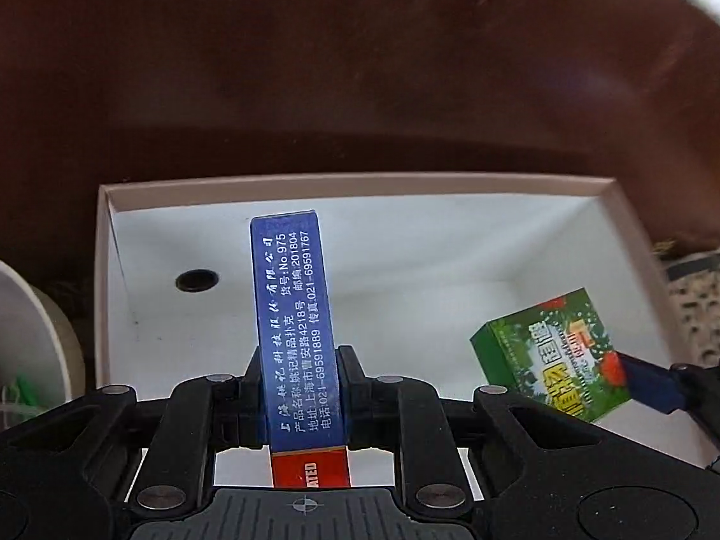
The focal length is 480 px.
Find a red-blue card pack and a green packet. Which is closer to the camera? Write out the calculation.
Red-blue card pack: pixel (290, 291), depth ≈ 11.8 cm
Green packet: pixel (552, 351), depth ≈ 17.3 cm
Depths: 11.8 < 17.3
Closer to the camera: red-blue card pack
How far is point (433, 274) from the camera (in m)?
0.265
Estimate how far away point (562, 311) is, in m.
0.183
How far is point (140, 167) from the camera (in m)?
0.165
